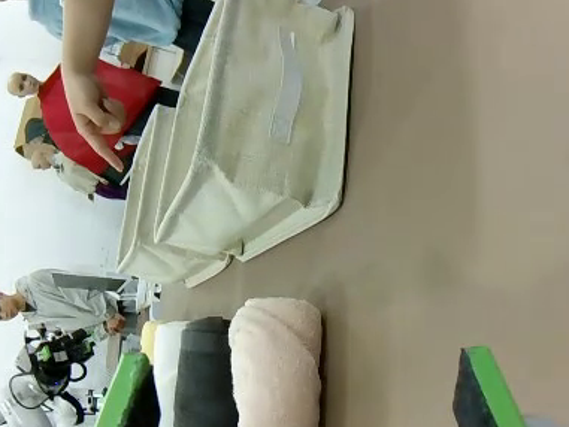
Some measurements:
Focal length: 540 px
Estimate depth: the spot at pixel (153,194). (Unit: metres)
0.715 m
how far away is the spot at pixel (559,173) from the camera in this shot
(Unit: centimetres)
24.9 cm
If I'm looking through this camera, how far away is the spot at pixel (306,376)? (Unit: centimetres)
41.5 cm
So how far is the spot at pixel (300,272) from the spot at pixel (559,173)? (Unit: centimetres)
30.8 cm
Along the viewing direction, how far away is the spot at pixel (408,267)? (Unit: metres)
0.357 m
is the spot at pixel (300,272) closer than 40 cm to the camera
nope
